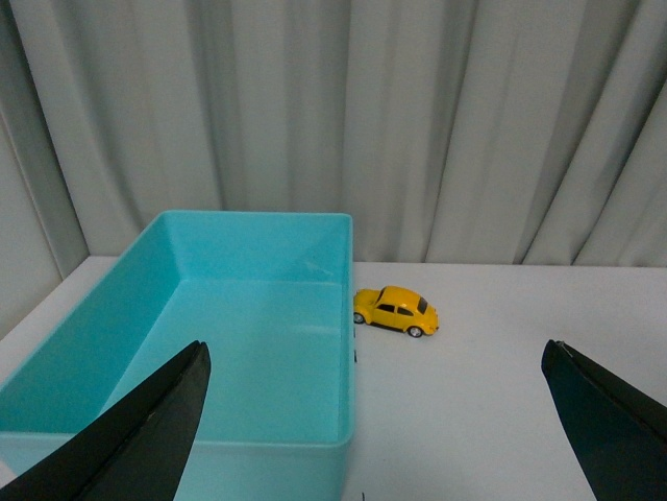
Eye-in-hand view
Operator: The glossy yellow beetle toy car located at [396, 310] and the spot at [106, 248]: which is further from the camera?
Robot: spot at [106, 248]
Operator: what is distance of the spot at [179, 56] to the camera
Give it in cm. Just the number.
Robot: 46
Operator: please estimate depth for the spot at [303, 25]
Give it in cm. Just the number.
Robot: 45
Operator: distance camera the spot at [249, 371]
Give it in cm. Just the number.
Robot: 43
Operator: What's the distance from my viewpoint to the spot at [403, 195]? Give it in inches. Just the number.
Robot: 22
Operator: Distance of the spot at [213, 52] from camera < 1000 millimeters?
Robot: yes
